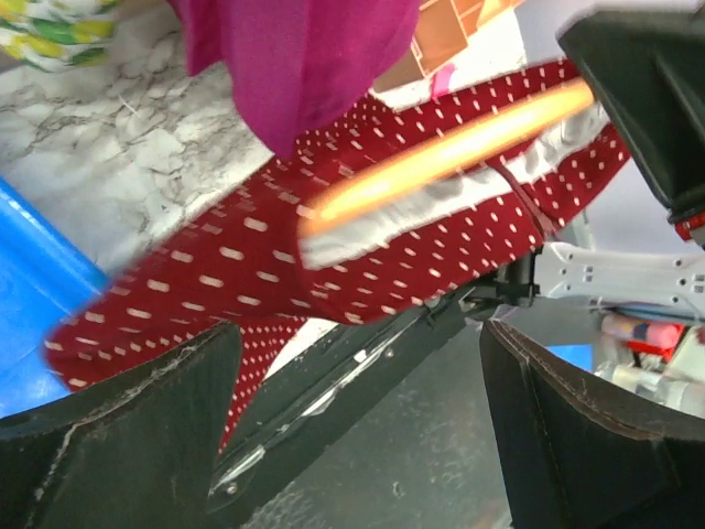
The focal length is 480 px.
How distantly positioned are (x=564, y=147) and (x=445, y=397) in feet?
1.645

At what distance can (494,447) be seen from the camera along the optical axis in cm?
75.5

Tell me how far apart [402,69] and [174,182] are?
268mm

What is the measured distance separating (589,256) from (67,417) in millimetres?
516

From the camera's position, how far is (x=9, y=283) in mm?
396

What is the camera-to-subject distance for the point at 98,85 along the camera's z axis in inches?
16.65

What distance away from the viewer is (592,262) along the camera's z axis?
1.612 ft

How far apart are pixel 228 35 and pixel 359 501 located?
563 millimetres

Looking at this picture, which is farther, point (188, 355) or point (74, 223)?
point (74, 223)

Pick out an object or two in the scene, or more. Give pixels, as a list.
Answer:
- hanger (444, 154)

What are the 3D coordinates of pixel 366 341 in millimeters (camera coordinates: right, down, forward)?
(18, 96, 601)

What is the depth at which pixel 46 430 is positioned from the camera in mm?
68

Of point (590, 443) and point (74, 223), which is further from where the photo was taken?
point (74, 223)

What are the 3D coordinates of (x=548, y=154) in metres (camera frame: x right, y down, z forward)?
(0.108, -0.060, 0.255)

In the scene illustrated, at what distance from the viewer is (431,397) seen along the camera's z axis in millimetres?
669

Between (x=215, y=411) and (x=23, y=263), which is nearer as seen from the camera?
(x=215, y=411)

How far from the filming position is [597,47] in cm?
17.4

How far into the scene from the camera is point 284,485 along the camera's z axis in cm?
55.3
